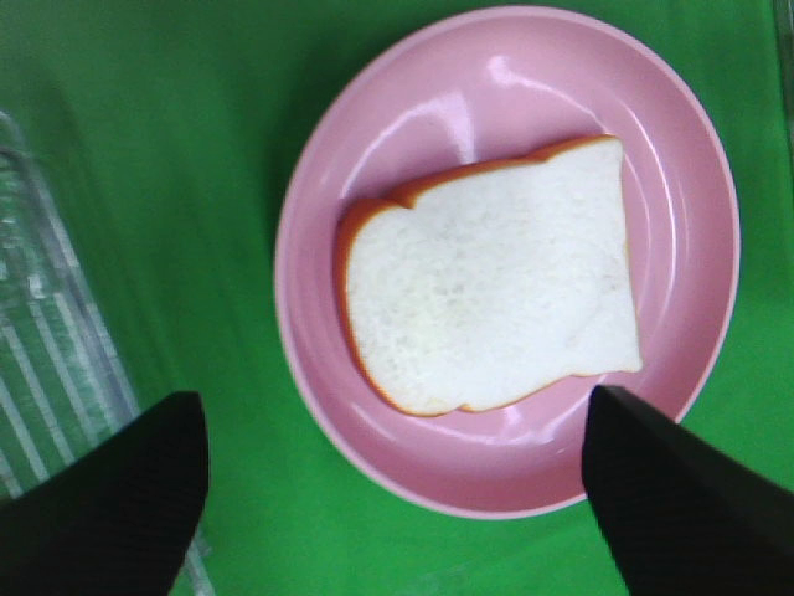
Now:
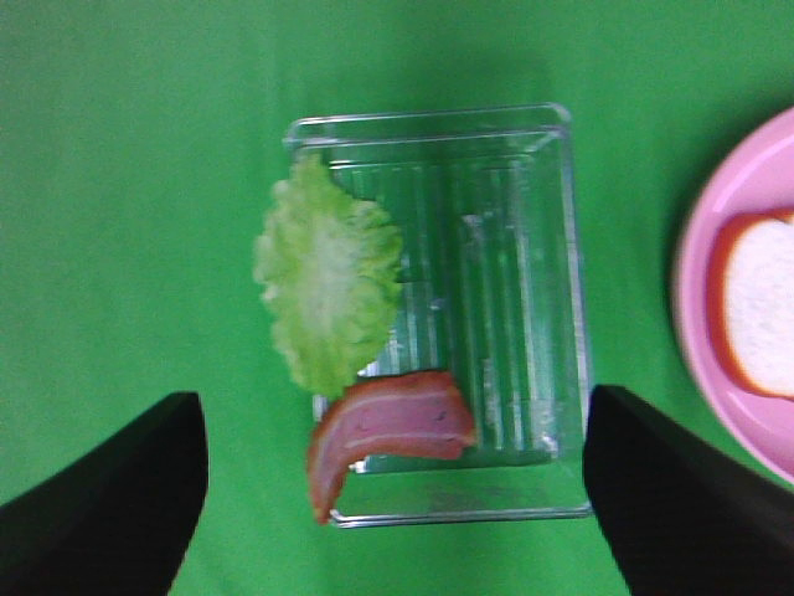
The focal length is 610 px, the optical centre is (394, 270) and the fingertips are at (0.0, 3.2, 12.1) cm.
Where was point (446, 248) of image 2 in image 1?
out of view
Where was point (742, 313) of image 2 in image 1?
[374, 333]
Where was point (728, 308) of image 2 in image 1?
[357, 331]
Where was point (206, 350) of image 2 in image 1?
out of view
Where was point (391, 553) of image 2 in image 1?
out of view
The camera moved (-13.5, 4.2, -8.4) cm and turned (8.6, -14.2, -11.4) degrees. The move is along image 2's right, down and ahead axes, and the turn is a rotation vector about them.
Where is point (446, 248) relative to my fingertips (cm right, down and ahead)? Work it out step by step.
Same point in image 1: out of view, so can't triangulate
Estimated depth ≈ 33.7 cm
Right of the camera = (x − centre x) × depth / focal length = (446 − 394) × 33.7 / 610 = 2.9 cm
Down from the camera = (y − centre y) × depth / focal length = (248 − 270) × 33.7 / 610 = -1.2 cm
From the fingertips = (right, down, depth) − fingertips = (2.9, -1.2, 33.7) − (0.0, 3.2, 12.1) = (2.9, -4.4, 21.6) cm
Between the fingers? no
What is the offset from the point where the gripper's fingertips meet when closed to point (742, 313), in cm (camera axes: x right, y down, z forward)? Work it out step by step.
Same point in image 1: (374, 333)
Lens distortion: small
With the camera's turn undone = (374, 333) rotated by (-8.6, 14.2, 11.4) degrees = (506, 440)
Disparity in x = 506 − 742 = -236 px
Pixels from centre = 506 − 394 = 112 px
Depth = (focal length × move right − pixels from centre × move ahead) / disparity = (610 × (-13.5) − 112 × (-8.4)) / (-236) = (-8235 − (-940.8)) / (-236) = -7294.2 / (-236) = 30.9 cm
Right of the camera ≈ 17.4 cm
Down from the camera ≈ 2.1 cm
From the fingertips = (right, down, depth) − fingertips = (17.4, 2.1, 30.9) − (0.0, 3.2, 12.1) = (17.4, -1.1, 18.8) cm
Between the fingers? no
